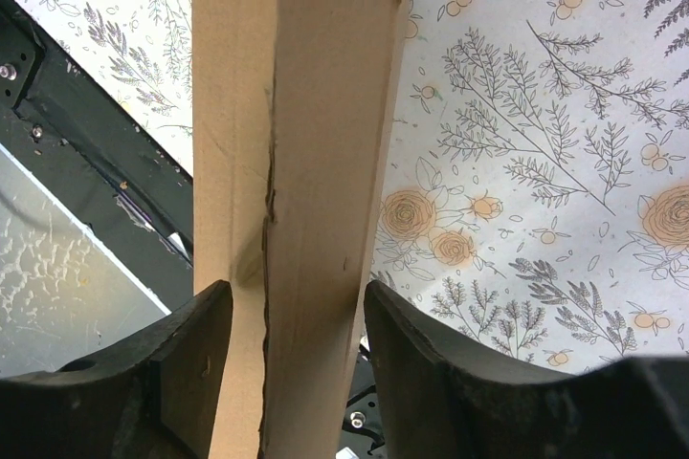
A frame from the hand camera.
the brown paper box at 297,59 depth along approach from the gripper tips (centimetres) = 2.7
